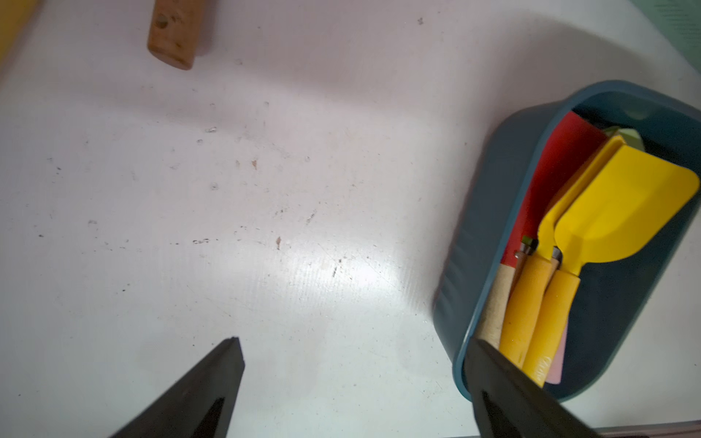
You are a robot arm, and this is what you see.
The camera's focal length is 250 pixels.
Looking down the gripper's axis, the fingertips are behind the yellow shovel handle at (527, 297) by 8.8 cm.
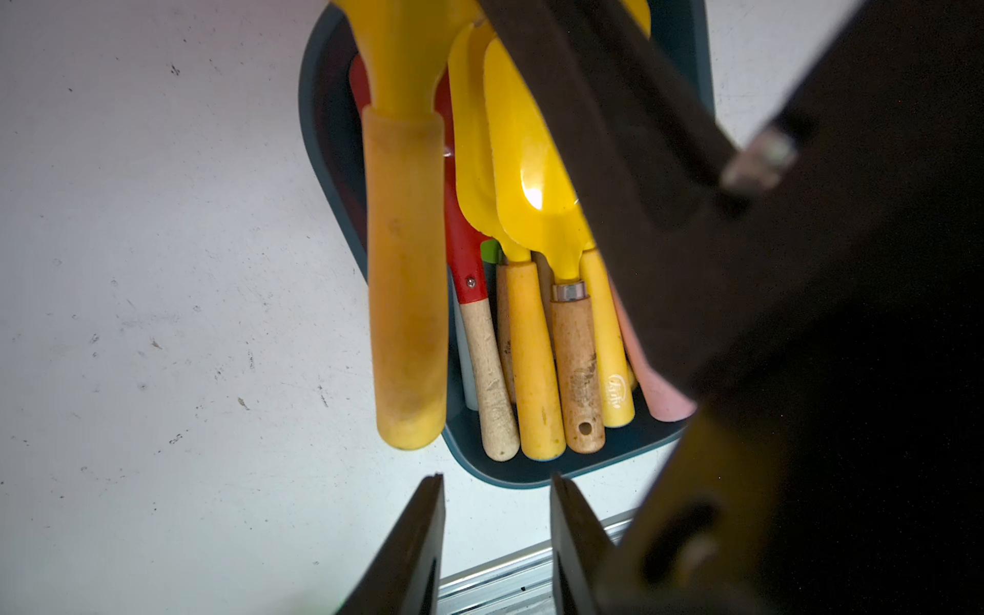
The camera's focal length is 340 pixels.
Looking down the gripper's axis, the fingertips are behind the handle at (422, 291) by 2.9 cm.
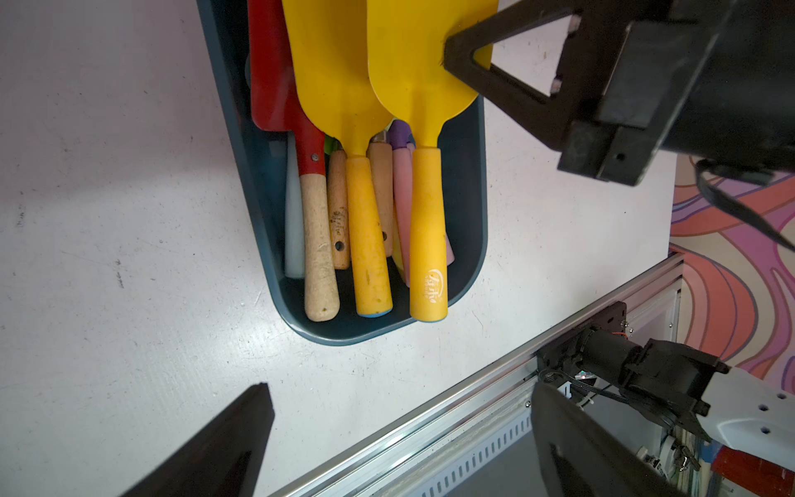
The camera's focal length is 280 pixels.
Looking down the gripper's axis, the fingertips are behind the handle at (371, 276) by 9.0 cm.
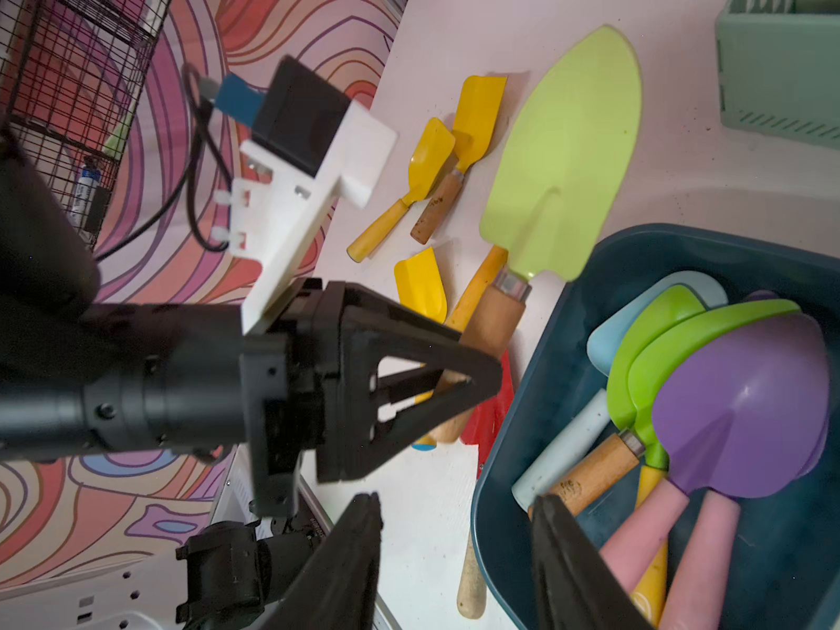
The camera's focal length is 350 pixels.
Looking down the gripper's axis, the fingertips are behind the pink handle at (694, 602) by 4.7 cm.
